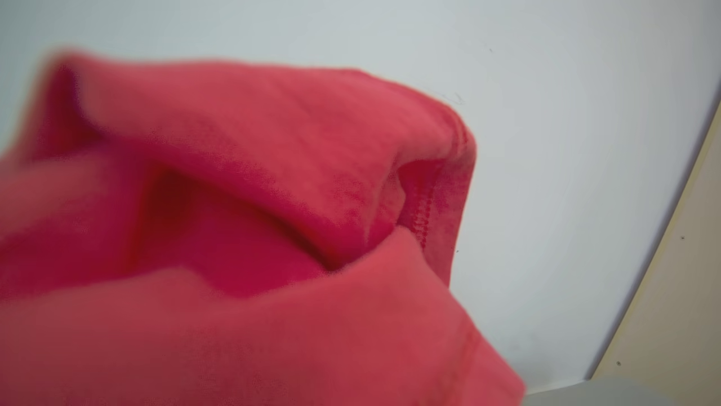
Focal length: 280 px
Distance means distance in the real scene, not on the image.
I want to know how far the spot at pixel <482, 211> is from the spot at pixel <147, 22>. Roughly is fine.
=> 593 millimeters.
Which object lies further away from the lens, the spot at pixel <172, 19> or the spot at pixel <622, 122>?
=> The spot at pixel <622, 122>.
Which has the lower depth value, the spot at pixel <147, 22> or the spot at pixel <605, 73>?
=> The spot at pixel <147, 22>.
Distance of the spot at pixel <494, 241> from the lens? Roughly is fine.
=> 564 millimeters.
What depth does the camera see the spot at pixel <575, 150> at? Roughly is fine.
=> 564 millimeters.
